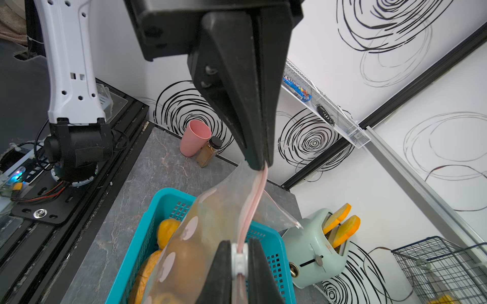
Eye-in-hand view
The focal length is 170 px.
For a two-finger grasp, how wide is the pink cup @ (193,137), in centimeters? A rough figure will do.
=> 7 cm.
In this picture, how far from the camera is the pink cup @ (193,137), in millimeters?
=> 520 mm.
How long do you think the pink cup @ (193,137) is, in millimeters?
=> 118 mm.
